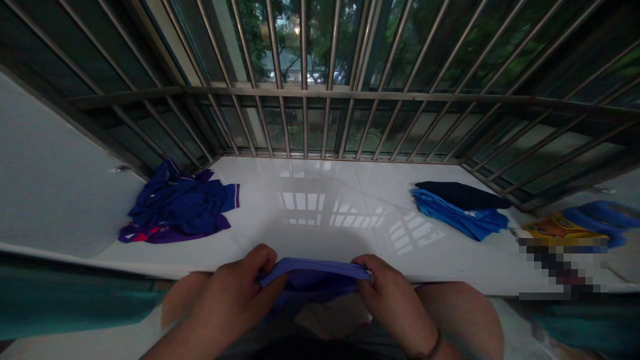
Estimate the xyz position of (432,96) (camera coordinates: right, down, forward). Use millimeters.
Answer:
(462, -412, 610)

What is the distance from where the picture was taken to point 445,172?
910mm

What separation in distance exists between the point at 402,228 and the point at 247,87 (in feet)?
7.205

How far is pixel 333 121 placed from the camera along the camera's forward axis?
81.3 centimetres

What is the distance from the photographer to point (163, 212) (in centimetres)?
55.0

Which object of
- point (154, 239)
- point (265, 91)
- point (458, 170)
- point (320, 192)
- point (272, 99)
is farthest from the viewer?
point (320, 192)

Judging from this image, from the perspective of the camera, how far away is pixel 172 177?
61.1 cm

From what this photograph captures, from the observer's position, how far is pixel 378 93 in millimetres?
617

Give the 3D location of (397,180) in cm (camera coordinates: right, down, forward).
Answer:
(52.6, 4.7, 100.1)

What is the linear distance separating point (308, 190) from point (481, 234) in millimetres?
958

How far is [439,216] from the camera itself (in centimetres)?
56.7

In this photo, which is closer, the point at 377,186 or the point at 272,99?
the point at 272,99

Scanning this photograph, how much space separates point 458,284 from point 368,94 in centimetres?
94.2

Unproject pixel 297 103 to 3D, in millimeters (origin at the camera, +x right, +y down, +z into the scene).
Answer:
(-85, -460, 755)

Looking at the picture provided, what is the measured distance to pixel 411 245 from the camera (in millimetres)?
1664

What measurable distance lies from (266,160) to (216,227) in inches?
21.88

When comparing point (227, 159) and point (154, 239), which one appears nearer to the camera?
point (154, 239)

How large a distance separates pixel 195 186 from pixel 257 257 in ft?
2.102

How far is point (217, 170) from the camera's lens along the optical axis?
979 mm

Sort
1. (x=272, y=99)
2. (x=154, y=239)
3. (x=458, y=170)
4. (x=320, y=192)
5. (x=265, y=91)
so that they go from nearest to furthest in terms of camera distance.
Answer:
(x=154, y=239)
(x=265, y=91)
(x=272, y=99)
(x=458, y=170)
(x=320, y=192)

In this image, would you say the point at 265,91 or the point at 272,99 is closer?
the point at 265,91

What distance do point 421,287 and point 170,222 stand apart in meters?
0.917

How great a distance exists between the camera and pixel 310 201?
1.361 meters
